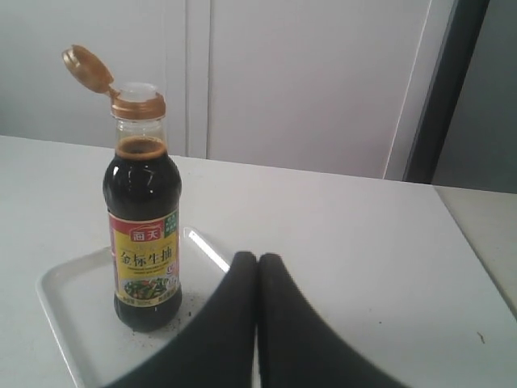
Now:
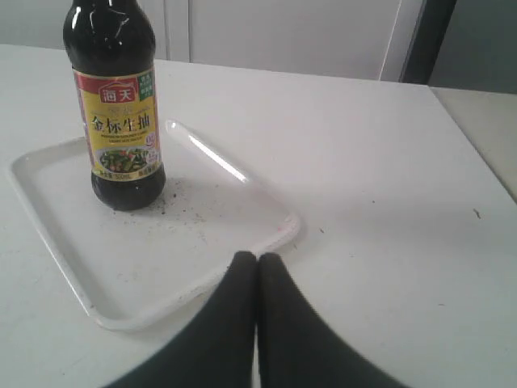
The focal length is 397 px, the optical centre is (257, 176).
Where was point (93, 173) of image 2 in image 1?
[116, 296]
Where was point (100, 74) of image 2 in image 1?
[132, 219]
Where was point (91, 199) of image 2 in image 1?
[112, 318]
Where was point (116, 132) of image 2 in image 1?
[141, 266]
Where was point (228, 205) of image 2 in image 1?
hidden
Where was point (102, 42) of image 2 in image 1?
[136, 192]
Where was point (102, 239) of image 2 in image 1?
[122, 365]
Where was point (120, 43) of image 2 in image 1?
[151, 191]
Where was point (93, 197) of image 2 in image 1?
[114, 316]
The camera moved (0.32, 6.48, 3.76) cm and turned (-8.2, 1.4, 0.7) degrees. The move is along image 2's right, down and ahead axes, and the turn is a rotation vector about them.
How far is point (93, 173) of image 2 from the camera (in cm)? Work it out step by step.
In image 1: (116, 296)
Lens distortion: small
Corrected for the turn = (116, 296) rotated by (8.2, -1.4, -0.7) degrees = (111, 239)
Parallax in y = 239 - 173 = 66 px
Pixels from centre = 239 - 176 = 63 px
Depth = (focal length × move down - pixels from centre × move ahead) / parallax = (397 × 6.48 - 63 × 3.76) / 66 = (2572.56 - 236.88) / 66 = 2335.68 / 66 = 35.4 cm
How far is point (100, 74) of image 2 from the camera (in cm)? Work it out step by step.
In image 1: (132, 219)
Lens distortion: small
Corrected for the turn = (132, 219) rotated by (8.2, -1.4, -0.7) degrees = (122, 164)
Parallax in y = 164 - 74 = 90 px
Pixels from centre = 164 - 176 = -12 px
Depth = (focal length × move down - pixels from centre × move ahead) / parallax = (397 × 6.48 - (-12) × 3.76) / 90 = (2572.56 - (-45.12)) / 90 = 2617.68 / 90 = 29.1 cm
